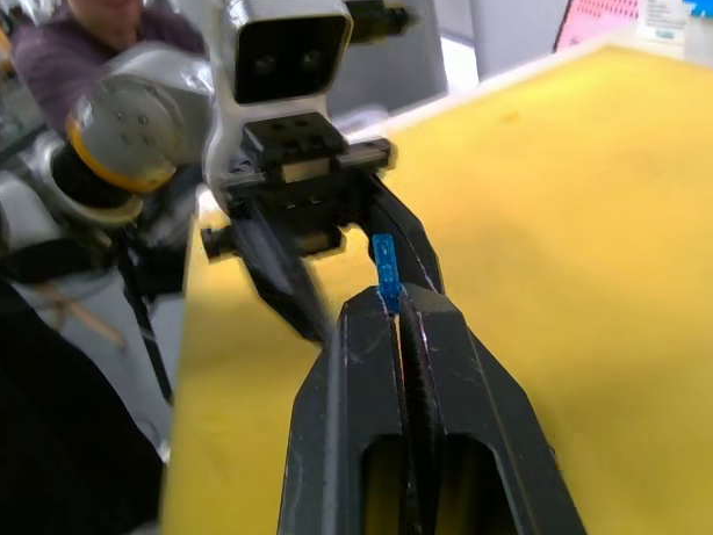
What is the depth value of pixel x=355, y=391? 61 millimeters
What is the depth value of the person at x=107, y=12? 822 millimeters
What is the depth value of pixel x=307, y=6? 150 millimeters
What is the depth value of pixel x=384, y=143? 194 millimeters
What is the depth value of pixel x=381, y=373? 64 millimeters
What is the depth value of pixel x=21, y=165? 303 millimeters
